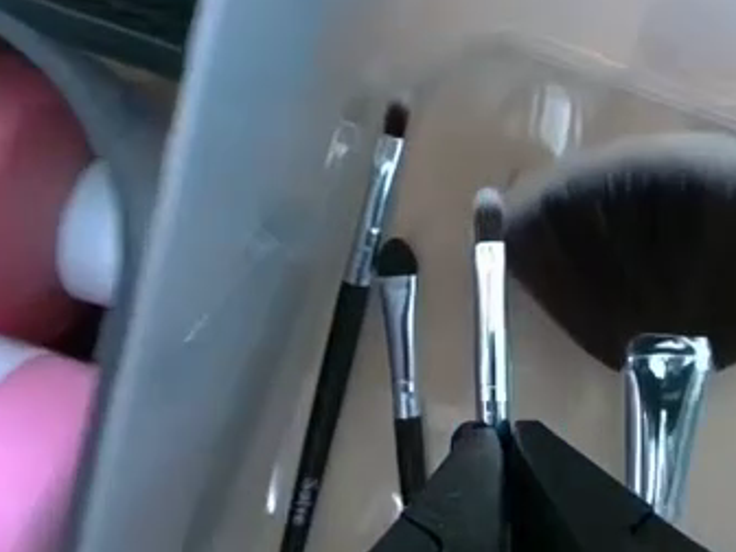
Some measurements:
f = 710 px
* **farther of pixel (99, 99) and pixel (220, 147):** Pixel (99, 99)
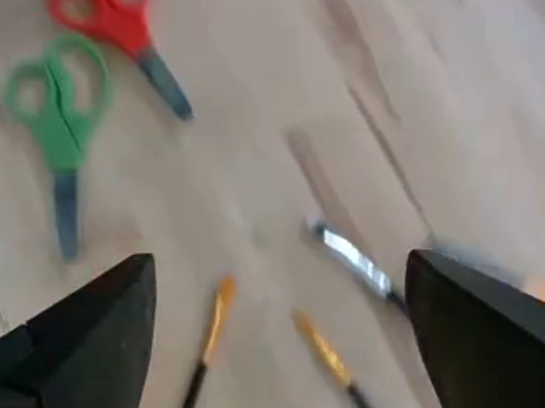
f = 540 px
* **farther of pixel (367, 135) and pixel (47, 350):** Pixel (367, 135)
